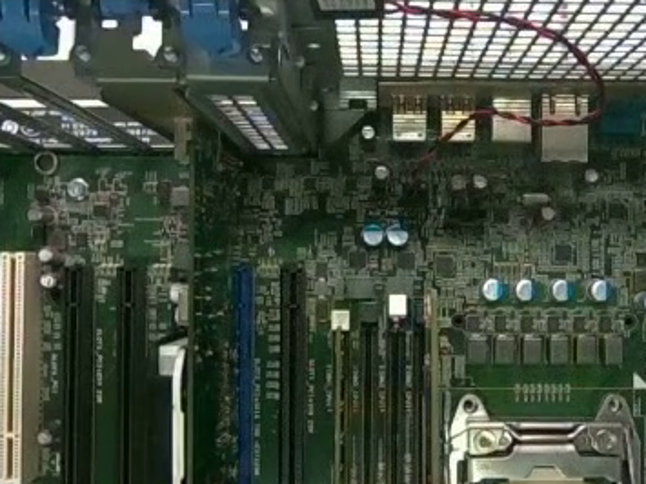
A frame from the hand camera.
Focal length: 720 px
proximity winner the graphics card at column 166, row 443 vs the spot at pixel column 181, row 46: the spot at pixel column 181, row 46
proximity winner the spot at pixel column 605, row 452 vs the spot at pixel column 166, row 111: the spot at pixel column 166, row 111
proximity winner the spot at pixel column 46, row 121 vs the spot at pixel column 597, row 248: the spot at pixel column 46, row 121
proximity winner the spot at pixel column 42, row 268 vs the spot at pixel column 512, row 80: the spot at pixel column 512, row 80
